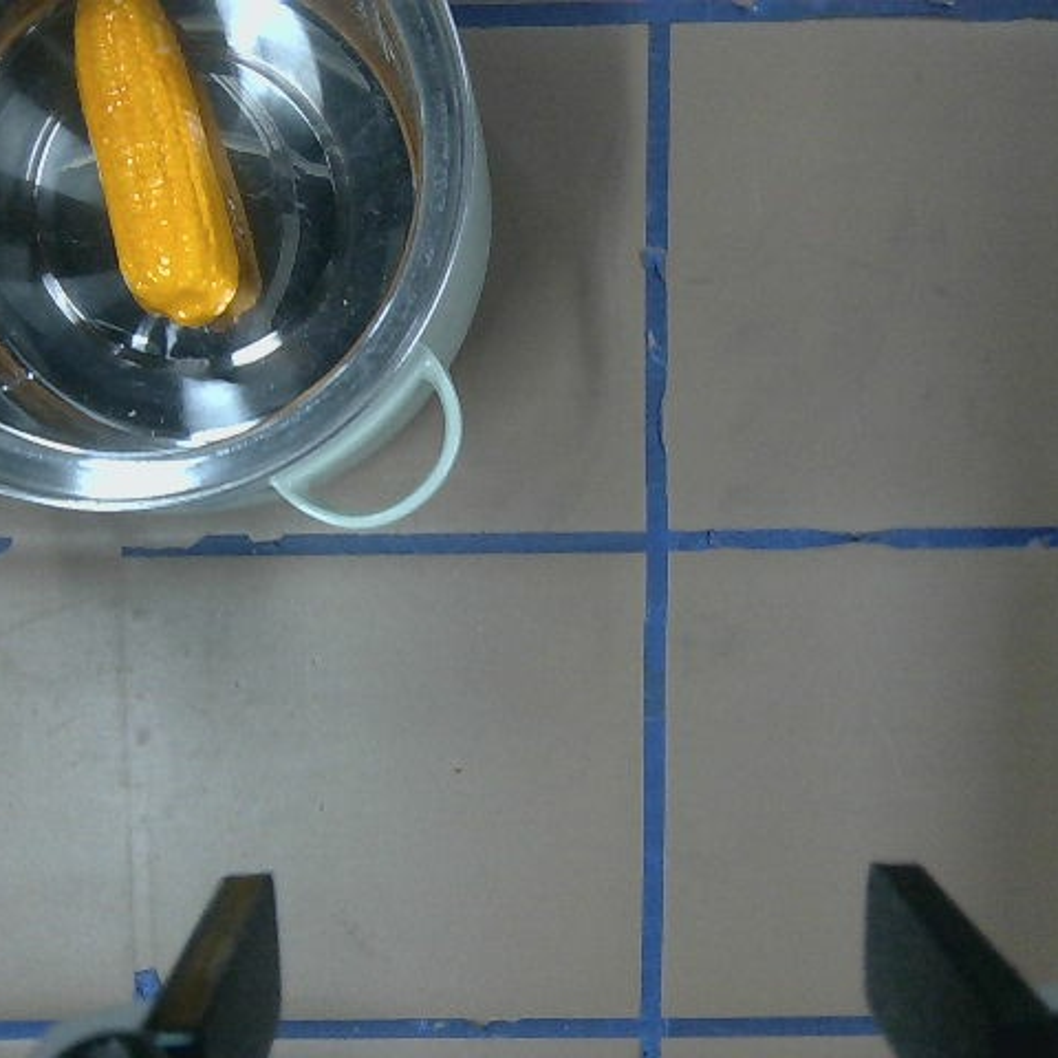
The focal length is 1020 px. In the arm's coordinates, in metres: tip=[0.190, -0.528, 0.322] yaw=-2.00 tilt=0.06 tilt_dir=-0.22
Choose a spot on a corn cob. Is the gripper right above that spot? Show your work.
Corn cob: at (188, 265)
Spot straight below the gripper: (527, 632)
Error right in the image: about -0.126 m
Error up in the image: about 0.151 m
Image right, in the arm's axes = (cos(yaw), sin(yaw)) = (cos(-2.00), sin(-2.00)) = (-0.416, -0.909)
Image up, in the arm's axes = (-sin(yaw), cos(yaw)) = (0.909, -0.416)
Move = error right * image right + error up * image up = -0.126 * (-0.416, -0.909) + 0.151 * (0.909, -0.416) = (0.190, 0.052) m
Target = tip + move = (0.190, -0.528) + (0.190, 0.052) = (0.380, -0.476) m
Distance to move = sqrt(0.190^2 + 0.052^2) = 0.197 m
Lined up (within 0.02 m)? 0.197 >= 0.02, so no
